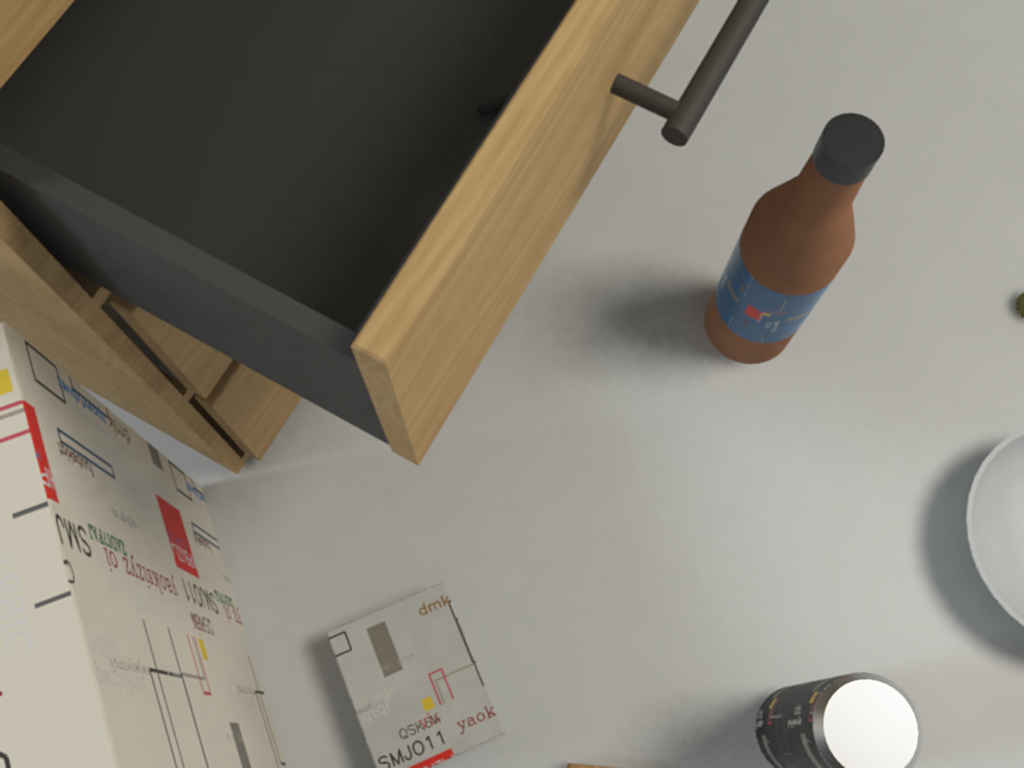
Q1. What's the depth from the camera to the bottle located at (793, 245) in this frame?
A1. I'd estimate 56.3 centimeters.

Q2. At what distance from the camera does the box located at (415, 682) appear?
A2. Close to 61.4 centimeters.

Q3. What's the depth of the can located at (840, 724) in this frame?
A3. I'd estimate 50.7 centimeters.

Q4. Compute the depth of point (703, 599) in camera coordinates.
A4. Depth: 65.8 centimeters.

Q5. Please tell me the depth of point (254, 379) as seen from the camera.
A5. Around 60.1 centimeters.

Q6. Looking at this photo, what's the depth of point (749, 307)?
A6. Depth: 63.4 centimeters.

